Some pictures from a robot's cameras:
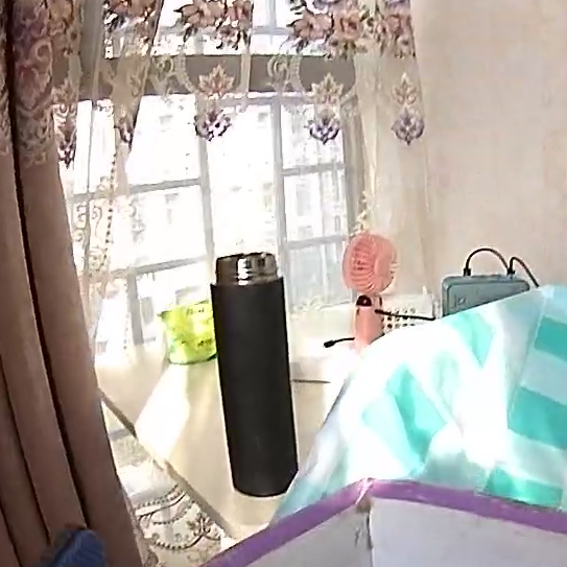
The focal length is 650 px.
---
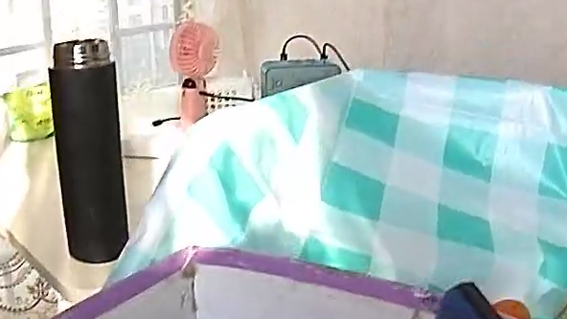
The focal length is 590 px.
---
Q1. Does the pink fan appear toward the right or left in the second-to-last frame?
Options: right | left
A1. right

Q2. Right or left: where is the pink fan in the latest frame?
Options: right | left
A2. left

